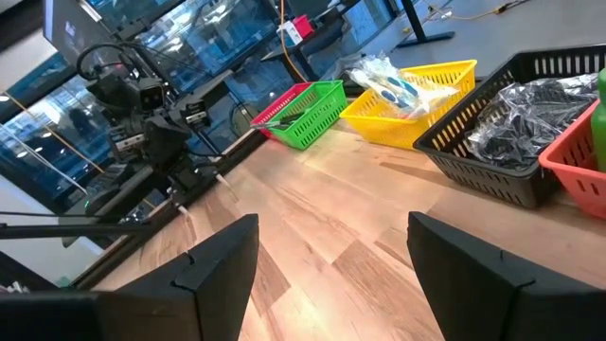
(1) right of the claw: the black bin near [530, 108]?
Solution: yes
